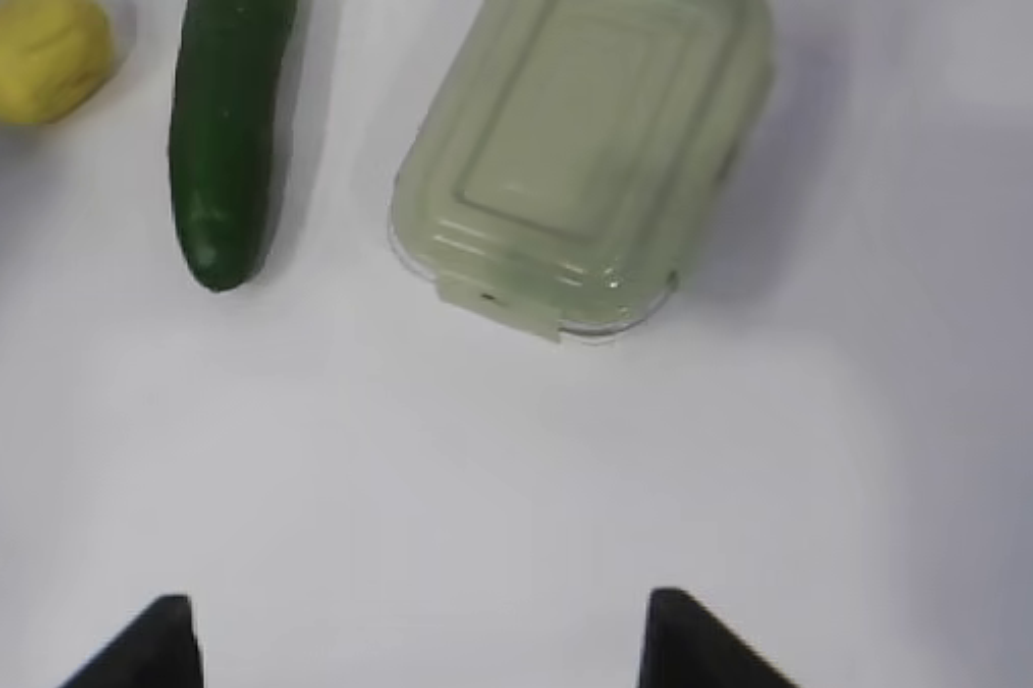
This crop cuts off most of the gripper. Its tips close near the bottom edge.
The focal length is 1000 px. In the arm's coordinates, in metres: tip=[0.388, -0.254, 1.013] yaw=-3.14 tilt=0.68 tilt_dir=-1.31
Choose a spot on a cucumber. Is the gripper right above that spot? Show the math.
Cucumber: at (237, 39)
Where the gripper would land: (537, 673)
Gap right in the image ≈ -0.108 m
Gap up in the image ≈ 0.244 m
Image right, in the arm's axes = (cos(yaw), sin(yaw)) = (cos(-3.14), sin(-3.14)) = (-1.000, -0.002)
Image up, in the arm's axes = (-sin(yaw), cos(yaw)) = (0.002, -1.000)
Move = gap right · image right + gap up · image up = -0.108 · (-1.000, -0.002) + 0.244 · (0.002, -1.000) = (0.108, -0.244) m
Goal = tip + move = (0.388, -0.254) + (0.108, -0.244) = (0.496, -0.498) m
Distance to move = √(0.108² + (-0.244)²) = 0.267 m
Lined up (within 0.02 m)? 0.267 ≥ 0.02, so no
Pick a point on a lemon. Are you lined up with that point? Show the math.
Lemon: at (37, 55)
Where the gripper would land: (537, 673)
Gap right in the image ≈ -0.191 m
Gap up in the image ≈ 0.245 m
Image right, in the arm's axes = (cos(yaw), sin(yaw)) = (cos(-3.14), sin(-3.14)) = (-1.000, -0.002)
Image up, in the arm's axes = (-sin(yaw), cos(yaw)) = (0.002, -1.000)
Move = gap right · image right + gap up · image up = -0.191 · (-1.000, -0.002) + 0.245 · (0.002, -1.000) = (0.191, -0.245) m
Goal = tip + move = (0.388, -0.254) + (0.191, -0.245) = (0.579, -0.499) m
Distance to move = √(0.191² + (-0.245)²) = 0.311 m
Lined up (within 0.02 m)? 0.311 ≥ 0.02, so no
